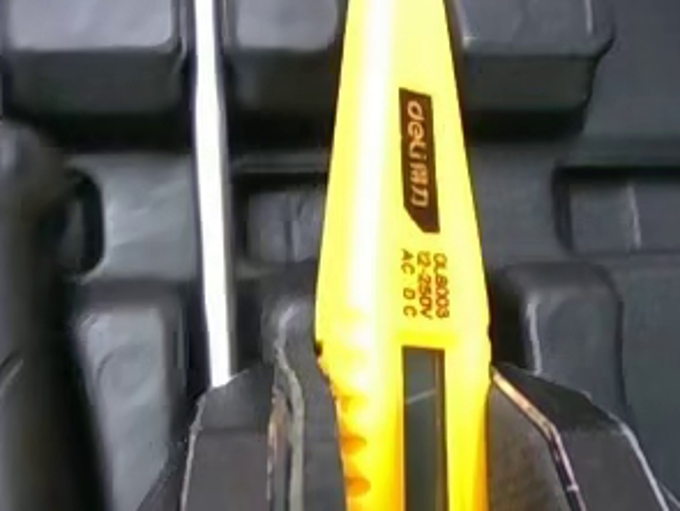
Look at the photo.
> Depth of point column 494, row 300 minus depth of point column 535, row 406? Measure in metres.
About 0.036 m
> How far into the scene is point column 607, row 245, counting from the camera? Measure in metres.
About 0.133 m
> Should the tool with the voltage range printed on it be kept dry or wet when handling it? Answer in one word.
Dry
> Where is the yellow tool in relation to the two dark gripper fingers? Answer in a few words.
Between the two fingers
> Tell me the distance from the viewpoint to the yellow tester pen at column 395, row 194. Measure in metres.
About 0.099 m
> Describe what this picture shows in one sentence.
A yellow deli voltage tester is held between dark gripper fingers above a black molded tool case, with a thin metal rod to its left.
